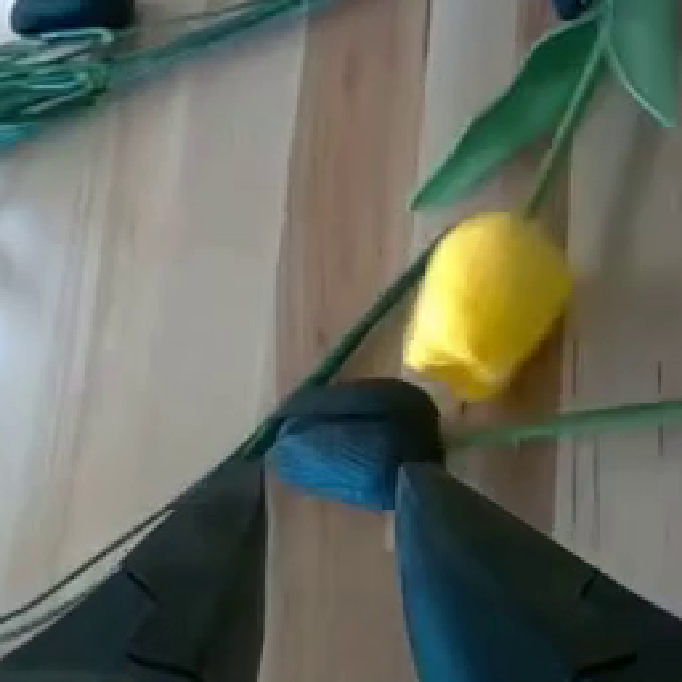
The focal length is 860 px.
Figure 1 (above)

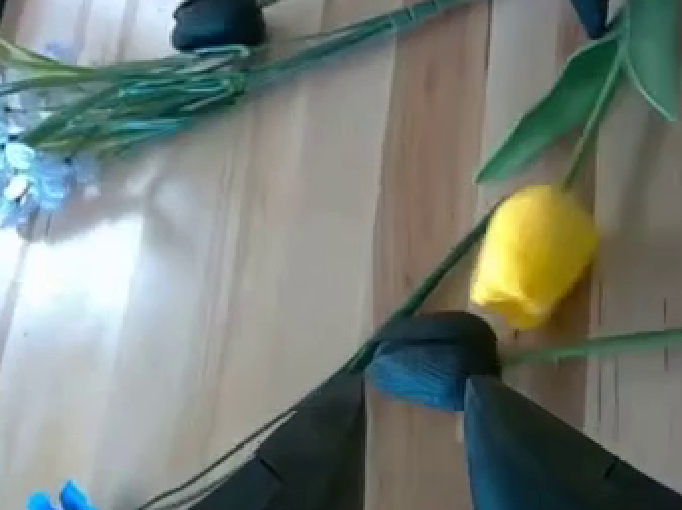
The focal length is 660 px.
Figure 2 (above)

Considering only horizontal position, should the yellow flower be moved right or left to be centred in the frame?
left
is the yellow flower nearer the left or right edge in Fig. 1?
right
